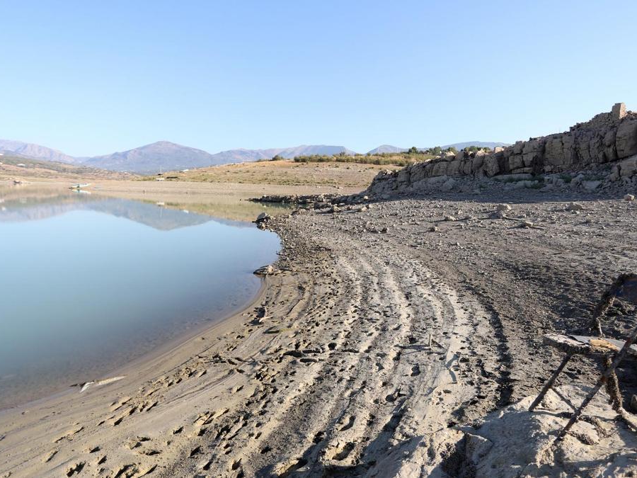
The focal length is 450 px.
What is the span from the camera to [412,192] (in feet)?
94.0

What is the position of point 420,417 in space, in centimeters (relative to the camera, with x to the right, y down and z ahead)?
(96, 168, 418)

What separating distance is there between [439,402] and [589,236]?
29.0 feet

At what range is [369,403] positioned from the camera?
4661 millimetres

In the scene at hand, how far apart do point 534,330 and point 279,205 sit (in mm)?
32878

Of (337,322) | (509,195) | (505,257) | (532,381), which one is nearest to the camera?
(532,381)

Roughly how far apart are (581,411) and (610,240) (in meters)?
9.16

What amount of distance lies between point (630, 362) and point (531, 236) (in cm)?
779

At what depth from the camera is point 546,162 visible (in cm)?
2383

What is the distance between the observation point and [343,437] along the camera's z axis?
4058mm

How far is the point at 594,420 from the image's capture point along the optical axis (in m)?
3.21

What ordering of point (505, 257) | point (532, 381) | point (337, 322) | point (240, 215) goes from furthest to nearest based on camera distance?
point (240, 215)
point (505, 257)
point (337, 322)
point (532, 381)

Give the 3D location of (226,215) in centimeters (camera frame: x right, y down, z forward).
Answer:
(-641, -162, 3124)

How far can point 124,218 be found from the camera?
31194mm

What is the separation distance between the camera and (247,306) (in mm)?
9855

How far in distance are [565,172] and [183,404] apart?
2267cm

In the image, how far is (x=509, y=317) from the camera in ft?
22.3

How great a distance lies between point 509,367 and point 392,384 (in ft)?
4.54

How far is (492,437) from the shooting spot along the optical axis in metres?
3.25

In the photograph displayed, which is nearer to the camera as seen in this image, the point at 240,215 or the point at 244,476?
the point at 244,476

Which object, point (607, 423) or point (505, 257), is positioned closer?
point (607, 423)

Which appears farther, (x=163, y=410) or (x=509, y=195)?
(x=509, y=195)

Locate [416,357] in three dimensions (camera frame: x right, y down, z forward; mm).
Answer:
(1253, 1509, 5682)
